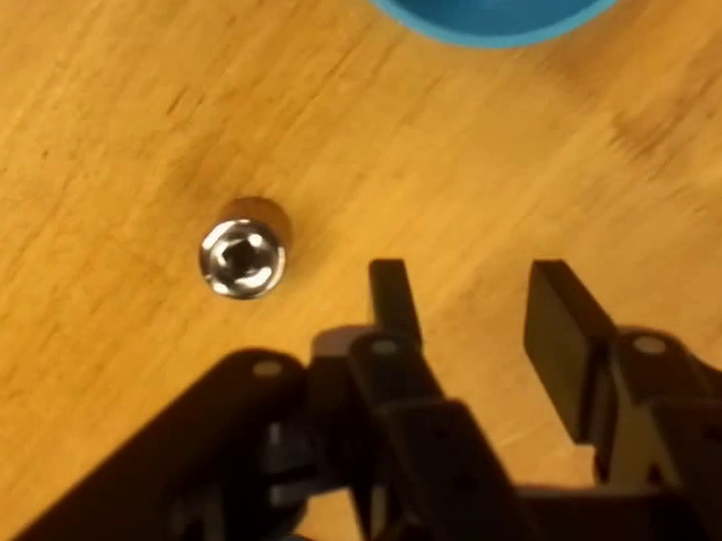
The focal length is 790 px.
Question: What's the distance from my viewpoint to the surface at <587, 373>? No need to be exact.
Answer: About 14 cm.

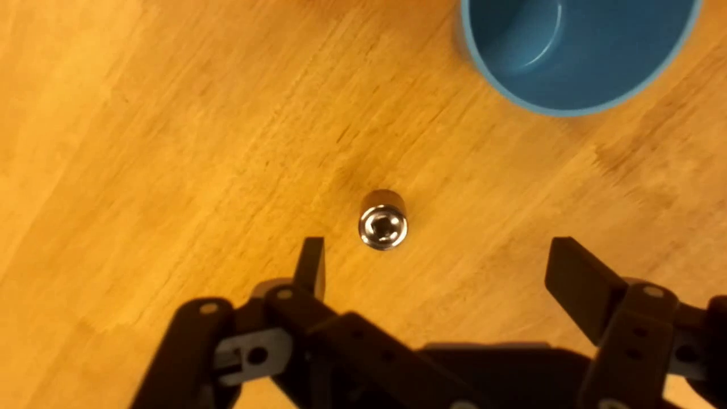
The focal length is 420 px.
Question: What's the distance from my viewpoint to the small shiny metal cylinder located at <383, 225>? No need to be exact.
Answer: About 22 cm.

